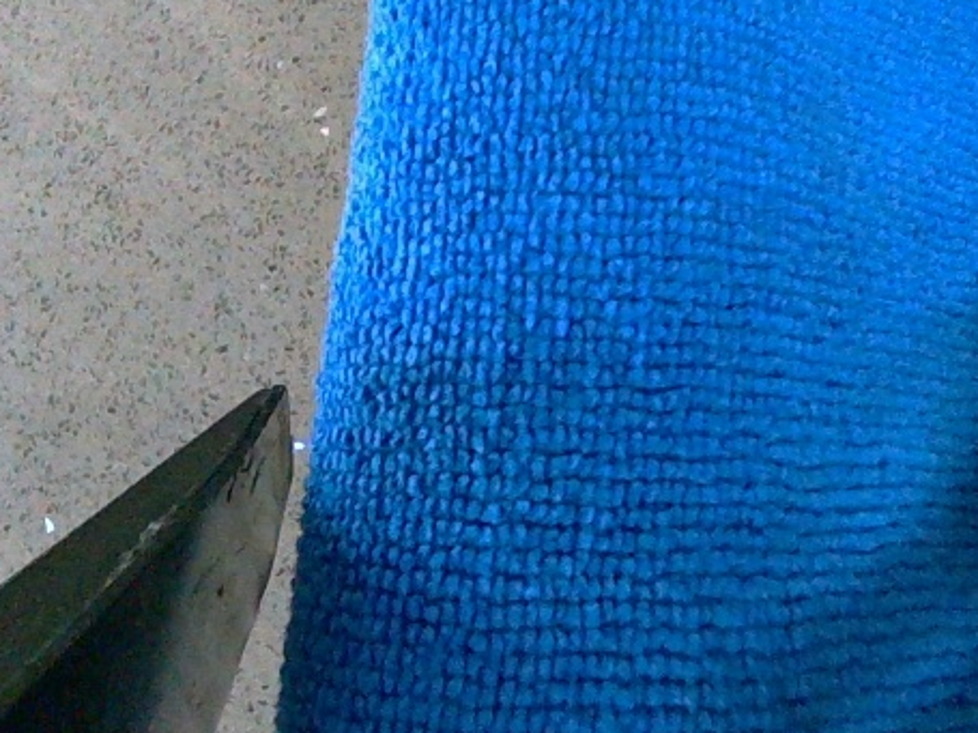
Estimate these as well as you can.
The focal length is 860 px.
**Quick one: lateral offset from the jaws to the blue towel at (731, 198)?**
Right 0.010 m

**how far up or down should you move the gripper, in its own frame, to line up on the blue towel at (731, 198)?
a. down 0.029 m b. up 0.029 m**
b

